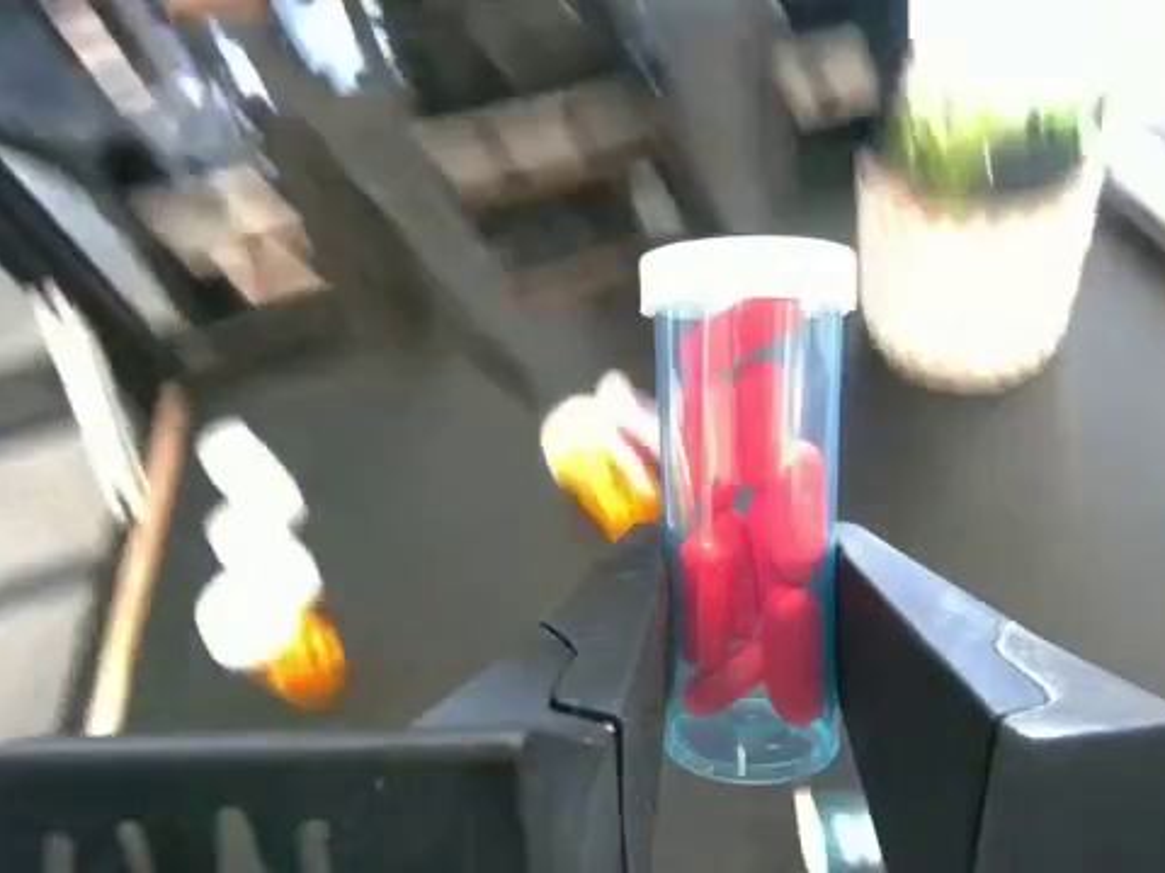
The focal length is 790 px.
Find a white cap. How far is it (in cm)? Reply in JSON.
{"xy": [702, 275], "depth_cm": 9.0}
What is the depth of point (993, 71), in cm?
40.8
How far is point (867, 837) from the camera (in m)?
0.330
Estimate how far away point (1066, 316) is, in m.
0.494
